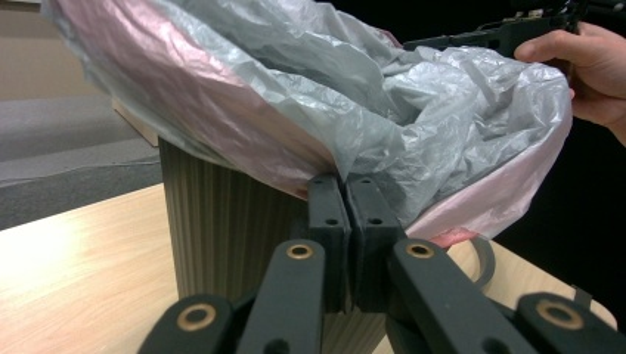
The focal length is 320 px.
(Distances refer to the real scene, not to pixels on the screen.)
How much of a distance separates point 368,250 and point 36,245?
1.424 feet

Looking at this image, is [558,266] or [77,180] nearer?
[558,266]

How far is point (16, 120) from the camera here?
1.670m

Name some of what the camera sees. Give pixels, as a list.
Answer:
- film (296,95)

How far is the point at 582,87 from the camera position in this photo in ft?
0.920

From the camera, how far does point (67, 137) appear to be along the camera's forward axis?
163.5 cm

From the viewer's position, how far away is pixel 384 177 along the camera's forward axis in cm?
12.4

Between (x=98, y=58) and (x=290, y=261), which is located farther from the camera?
(x=98, y=58)

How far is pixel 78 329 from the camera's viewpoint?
11.67 inches

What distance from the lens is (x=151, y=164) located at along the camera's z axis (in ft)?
5.254

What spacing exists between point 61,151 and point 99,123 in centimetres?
34.8

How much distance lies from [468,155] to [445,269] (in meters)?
0.091

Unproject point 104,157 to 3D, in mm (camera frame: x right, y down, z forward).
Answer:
(-1029, -100, 1568)

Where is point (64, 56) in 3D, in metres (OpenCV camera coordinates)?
(-0.984, -0.478, 1.258)

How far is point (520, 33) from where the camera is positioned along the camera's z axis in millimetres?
266

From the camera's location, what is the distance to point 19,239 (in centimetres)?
36.0

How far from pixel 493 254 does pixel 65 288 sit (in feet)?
1.949

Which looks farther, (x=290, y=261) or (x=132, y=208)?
(x=132, y=208)
